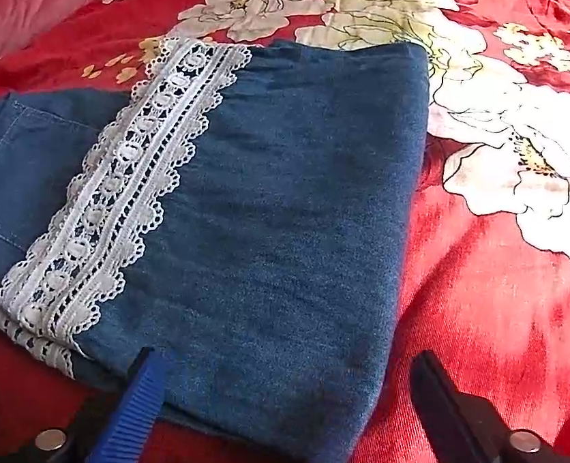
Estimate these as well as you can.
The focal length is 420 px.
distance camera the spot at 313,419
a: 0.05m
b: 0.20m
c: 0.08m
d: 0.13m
d
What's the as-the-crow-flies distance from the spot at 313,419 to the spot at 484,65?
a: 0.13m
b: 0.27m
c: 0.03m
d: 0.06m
b
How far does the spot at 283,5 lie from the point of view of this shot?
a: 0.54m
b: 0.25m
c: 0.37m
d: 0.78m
c
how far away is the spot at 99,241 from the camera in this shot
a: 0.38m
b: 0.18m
b
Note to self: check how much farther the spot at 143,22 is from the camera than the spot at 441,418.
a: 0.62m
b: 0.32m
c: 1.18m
b
